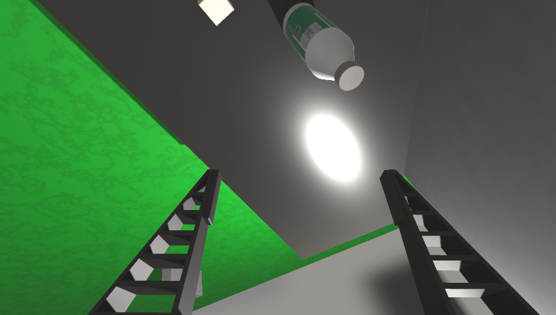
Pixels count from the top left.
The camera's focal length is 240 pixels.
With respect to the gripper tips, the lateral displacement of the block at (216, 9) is 0.094 m left.
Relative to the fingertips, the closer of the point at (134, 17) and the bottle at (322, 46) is the bottle at (322, 46).
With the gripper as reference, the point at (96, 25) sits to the left.
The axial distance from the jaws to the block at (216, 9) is 0.277 m.
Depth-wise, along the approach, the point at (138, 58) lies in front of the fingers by 0.272 m.
